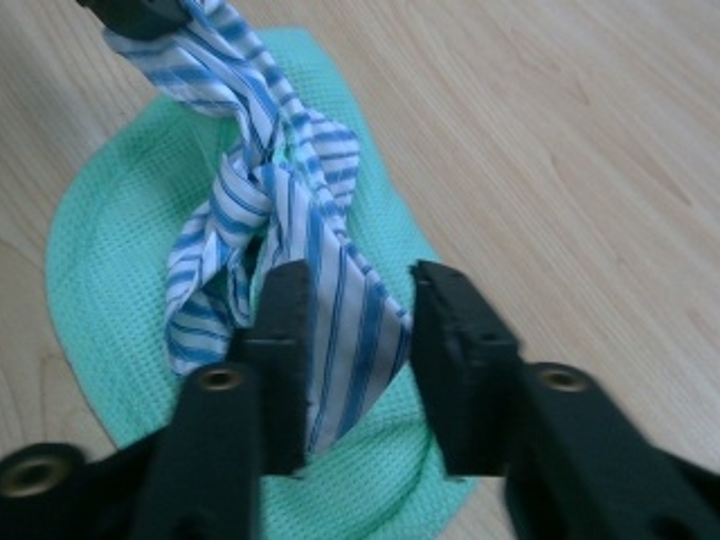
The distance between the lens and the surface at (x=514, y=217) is 22.0 cm.
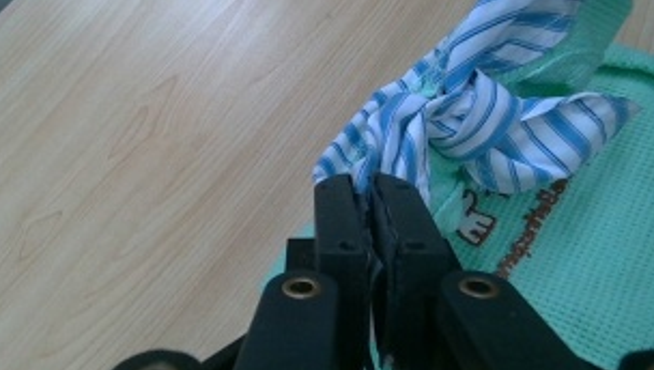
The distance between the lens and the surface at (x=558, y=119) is 12.1 cm.
